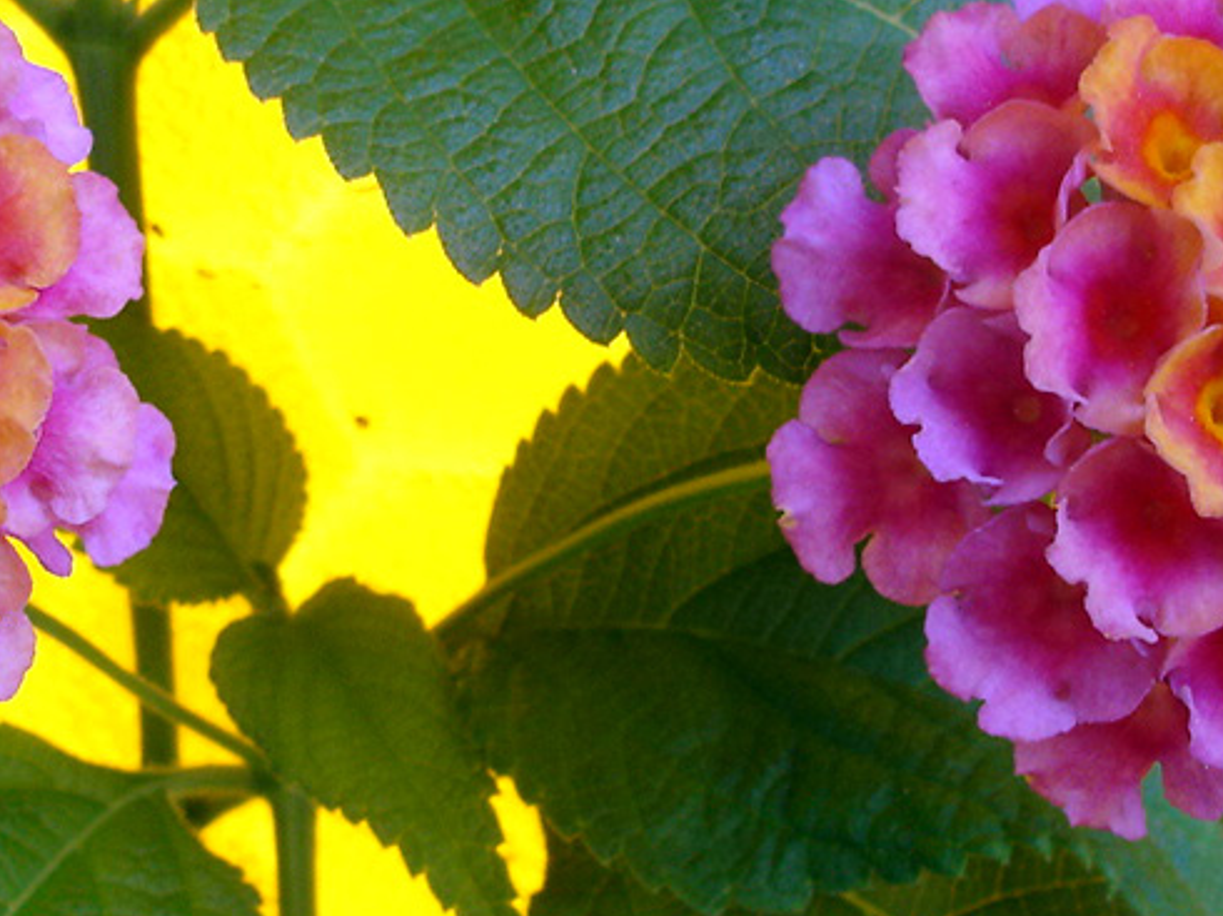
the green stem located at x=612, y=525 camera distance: 17 centimeters
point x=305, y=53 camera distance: 15 centimeters
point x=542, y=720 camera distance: 16 centimeters
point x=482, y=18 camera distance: 15 centimeters
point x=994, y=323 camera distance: 14 centimeters
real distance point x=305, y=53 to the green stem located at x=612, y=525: 3 centimeters
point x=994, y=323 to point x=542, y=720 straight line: 4 centimeters
